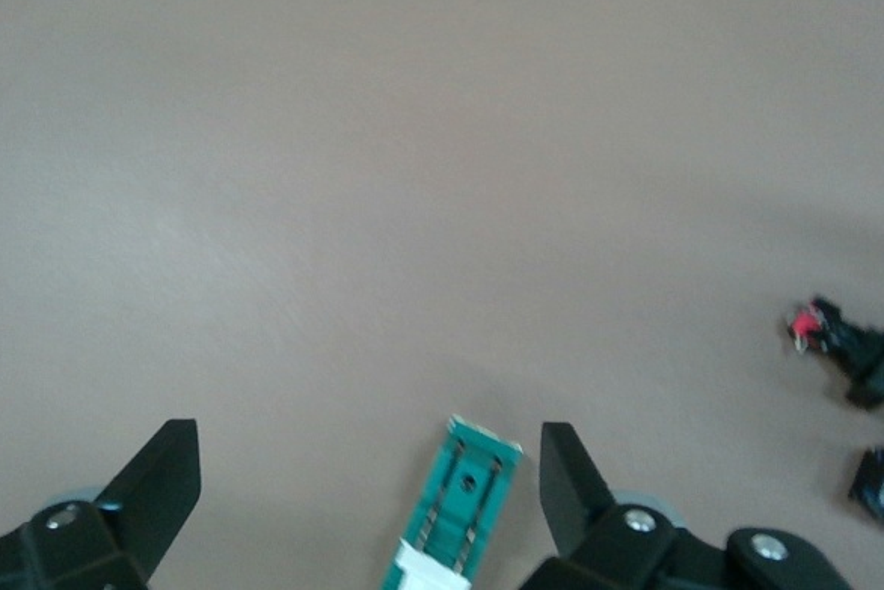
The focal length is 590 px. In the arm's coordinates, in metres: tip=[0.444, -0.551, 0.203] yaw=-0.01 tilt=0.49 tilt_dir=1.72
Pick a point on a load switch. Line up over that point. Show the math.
Load switch: at (462, 513)
Going straight down, the gripper lands at: (421, 468)
Gap right in the picture ≈ 0.024 m
Gap up in the picture ≈ -0.024 m
Picture right, in the arm's axes = (cos(yaw), sin(yaw)) = (cos(-0.01), sin(-0.01)) = (1.000, -0.010)
Picture up, in the arm's axes = (-sin(yaw), cos(yaw)) = (0.010, 1.000)
Move = gap right · picture right + gap up · picture up = 0.024 · (1.000, -0.010) + (-0.024) · (0.010, 1.000) = (0.024, -0.024) m
New position = tip + move = (0.444, -0.551) + (0.024, -0.024) = (0.468, -0.575) m
Length of the move = √(0.024² + (-0.024)²) = 0.034 m
Lined up before the move (within 0.02 m)? 0.034 ≥ 0.02, so no
